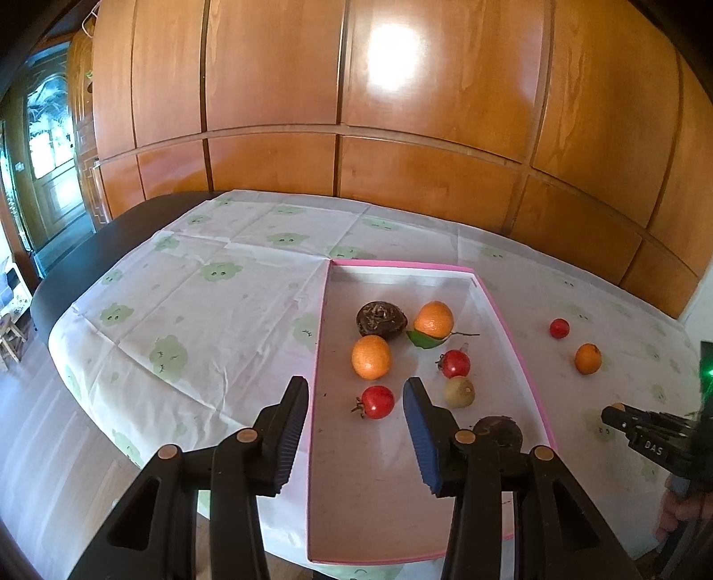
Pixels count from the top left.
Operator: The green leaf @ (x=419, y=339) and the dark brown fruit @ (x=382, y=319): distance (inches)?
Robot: 1.6 inches
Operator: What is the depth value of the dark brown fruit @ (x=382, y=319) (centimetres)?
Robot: 25.8 centimetres
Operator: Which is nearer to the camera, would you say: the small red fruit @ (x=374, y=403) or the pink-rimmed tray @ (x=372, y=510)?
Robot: The pink-rimmed tray
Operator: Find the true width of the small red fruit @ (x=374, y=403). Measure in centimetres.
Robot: 2.6 centimetres
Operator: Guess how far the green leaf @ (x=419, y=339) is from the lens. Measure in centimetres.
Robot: 26.0 centimetres
